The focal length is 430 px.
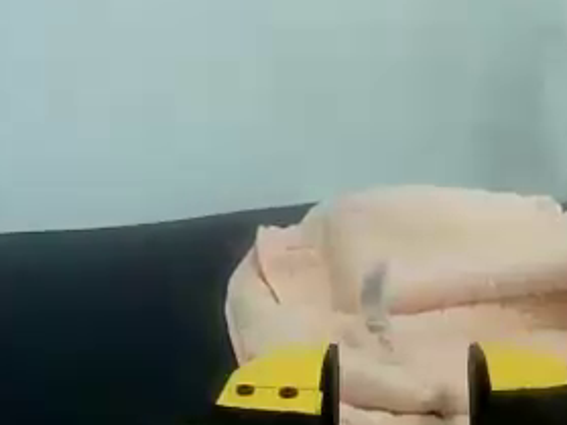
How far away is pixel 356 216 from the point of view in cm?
25.4

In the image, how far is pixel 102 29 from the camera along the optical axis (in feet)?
1.67

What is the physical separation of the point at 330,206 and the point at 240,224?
0.990 feet

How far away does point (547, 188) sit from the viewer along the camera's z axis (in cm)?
85.7

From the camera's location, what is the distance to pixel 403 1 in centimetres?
64.4

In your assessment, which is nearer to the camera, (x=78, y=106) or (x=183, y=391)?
(x=183, y=391)

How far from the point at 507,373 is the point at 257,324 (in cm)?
16.5

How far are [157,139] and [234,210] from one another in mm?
152

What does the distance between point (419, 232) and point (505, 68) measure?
685mm

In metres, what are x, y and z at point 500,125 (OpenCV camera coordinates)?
(0.430, -0.172, 0.767)

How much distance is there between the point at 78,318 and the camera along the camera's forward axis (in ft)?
0.88

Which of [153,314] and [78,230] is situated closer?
[153,314]

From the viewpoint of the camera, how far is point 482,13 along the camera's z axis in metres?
0.69

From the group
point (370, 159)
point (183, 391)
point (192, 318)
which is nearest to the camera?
point (183, 391)

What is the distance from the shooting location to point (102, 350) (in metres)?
0.23

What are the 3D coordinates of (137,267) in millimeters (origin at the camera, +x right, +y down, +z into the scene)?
(-139, 53, 384)

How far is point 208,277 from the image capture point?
35.6 cm

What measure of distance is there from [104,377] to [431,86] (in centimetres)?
68.5

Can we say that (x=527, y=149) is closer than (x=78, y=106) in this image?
No

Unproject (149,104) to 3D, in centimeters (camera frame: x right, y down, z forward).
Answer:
(-18.9, -13.6, 55.6)

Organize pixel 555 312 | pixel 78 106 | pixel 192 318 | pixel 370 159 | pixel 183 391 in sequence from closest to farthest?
pixel 555 312 → pixel 183 391 → pixel 192 318 → pixel 78 106 → pixel 370 159

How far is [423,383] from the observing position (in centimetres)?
14.7

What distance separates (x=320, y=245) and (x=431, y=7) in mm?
594
